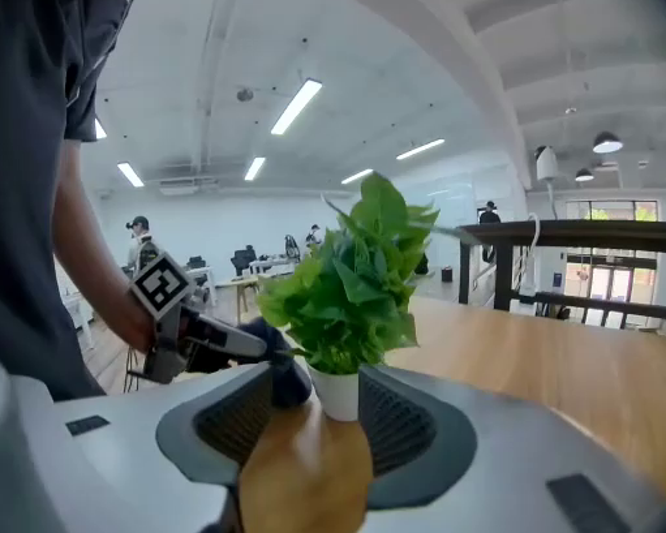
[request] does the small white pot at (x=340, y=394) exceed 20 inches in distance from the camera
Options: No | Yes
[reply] No
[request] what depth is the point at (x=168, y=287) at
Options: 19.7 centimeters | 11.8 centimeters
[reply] 19.7 centimeters
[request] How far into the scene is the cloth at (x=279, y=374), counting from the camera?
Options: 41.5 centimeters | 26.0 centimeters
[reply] 26.0 centimeters
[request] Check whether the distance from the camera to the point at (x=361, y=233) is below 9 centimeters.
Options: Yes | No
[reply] No
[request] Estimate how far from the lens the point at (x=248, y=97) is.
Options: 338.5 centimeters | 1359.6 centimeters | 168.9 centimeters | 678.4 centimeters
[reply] 168.9 centimeters
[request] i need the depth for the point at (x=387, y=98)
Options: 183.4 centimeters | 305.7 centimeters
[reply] 305.7 centimeters
